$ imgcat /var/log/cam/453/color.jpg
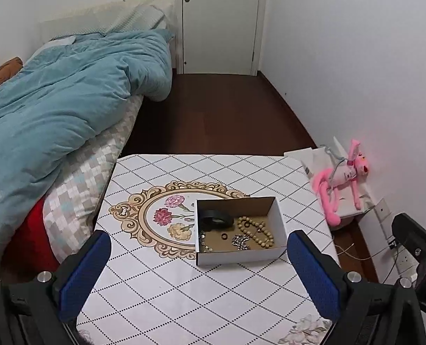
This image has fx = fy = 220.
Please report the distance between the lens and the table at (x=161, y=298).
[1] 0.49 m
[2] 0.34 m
2
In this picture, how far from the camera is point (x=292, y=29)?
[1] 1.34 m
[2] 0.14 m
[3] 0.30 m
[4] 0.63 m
1
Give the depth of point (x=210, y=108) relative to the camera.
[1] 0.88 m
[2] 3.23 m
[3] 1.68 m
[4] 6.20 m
3
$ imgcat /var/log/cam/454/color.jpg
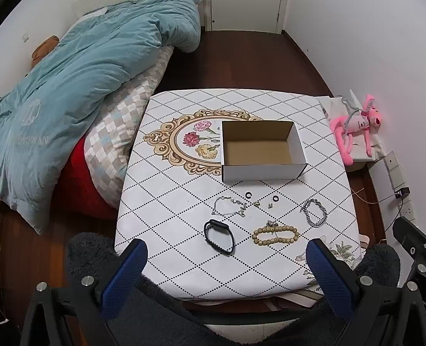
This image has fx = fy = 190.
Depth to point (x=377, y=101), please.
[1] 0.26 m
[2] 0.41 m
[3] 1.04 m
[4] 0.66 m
4
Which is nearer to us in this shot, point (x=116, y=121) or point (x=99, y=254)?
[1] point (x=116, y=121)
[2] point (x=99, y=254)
2
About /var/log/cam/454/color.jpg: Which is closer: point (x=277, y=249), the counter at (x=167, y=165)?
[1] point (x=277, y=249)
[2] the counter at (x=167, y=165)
1
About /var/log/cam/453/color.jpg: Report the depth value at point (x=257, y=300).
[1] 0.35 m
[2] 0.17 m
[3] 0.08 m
1
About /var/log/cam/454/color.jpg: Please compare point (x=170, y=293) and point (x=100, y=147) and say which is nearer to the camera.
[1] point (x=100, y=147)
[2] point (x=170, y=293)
2
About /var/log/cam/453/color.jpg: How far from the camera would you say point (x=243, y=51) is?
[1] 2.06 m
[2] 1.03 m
1
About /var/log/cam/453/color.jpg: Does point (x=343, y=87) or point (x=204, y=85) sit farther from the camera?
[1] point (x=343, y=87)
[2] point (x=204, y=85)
2
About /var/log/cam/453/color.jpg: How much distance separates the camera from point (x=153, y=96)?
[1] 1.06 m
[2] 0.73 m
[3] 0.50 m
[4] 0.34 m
1
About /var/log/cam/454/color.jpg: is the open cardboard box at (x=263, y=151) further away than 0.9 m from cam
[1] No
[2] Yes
1
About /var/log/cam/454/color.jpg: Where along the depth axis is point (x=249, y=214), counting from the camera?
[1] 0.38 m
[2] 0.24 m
1
